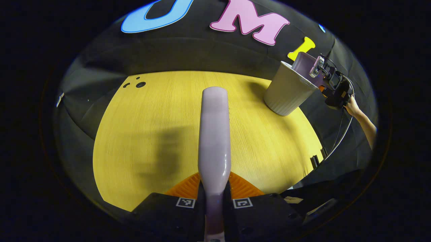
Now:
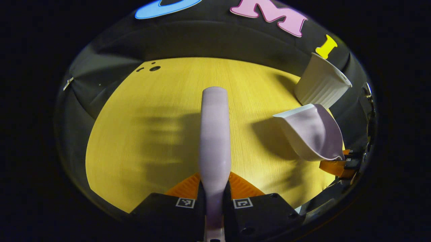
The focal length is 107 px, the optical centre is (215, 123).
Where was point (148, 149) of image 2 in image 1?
[151, 156]
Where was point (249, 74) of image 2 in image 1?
[223, 86]
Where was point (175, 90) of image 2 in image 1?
[163, 106]
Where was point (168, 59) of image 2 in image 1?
[150, 74]
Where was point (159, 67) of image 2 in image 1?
[144, 82]
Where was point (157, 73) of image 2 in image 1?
[143, 87]
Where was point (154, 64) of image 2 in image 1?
[139, 78]
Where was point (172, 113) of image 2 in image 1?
[164, 126]
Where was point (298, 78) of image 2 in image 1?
[269, 82]
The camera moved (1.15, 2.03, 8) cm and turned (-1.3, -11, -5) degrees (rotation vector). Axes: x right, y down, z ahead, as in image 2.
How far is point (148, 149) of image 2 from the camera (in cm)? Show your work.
In image 1: (151, 156)
Lens distortion: too large to triangulate
Depth by eye ≈ 18.6 cm
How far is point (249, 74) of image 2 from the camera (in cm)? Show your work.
In image 1: (223, 86)
Lens distortion: too large to triangulate
Depth by eye ≈ 38.1 cm
